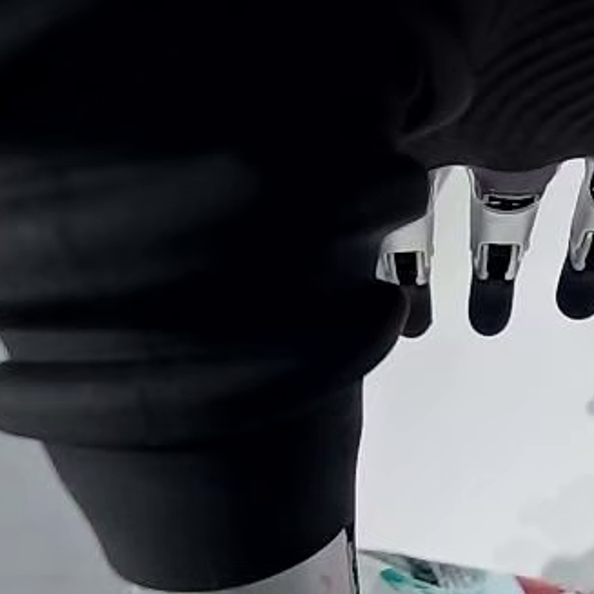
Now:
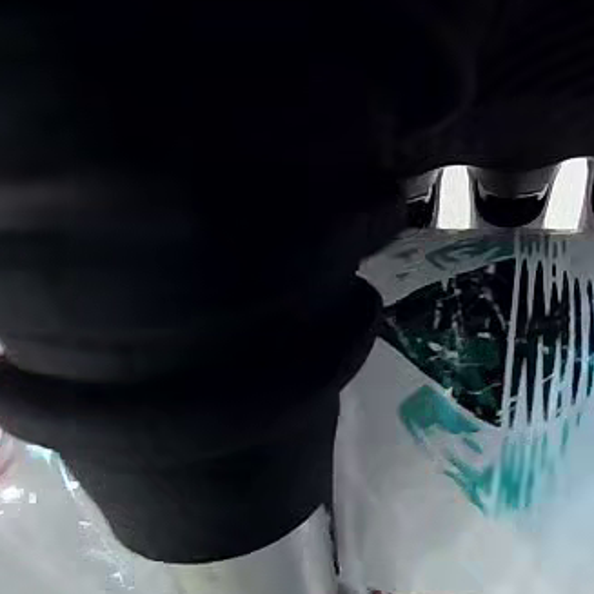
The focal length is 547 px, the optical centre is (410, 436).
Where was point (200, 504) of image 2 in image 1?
on the gripper
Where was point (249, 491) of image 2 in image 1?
on the gripper
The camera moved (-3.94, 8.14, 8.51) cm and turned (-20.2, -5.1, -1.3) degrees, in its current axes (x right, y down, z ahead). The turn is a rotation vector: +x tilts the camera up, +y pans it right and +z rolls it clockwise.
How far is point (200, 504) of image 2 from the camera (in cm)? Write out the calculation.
In image 1: it moves with the camera, so can't triangulate
Depth ≈ 6.4 cm
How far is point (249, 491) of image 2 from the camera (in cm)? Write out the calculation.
In image 1: it moves with the camera, so can't triangulate
Depth ≈ 6.5 cm
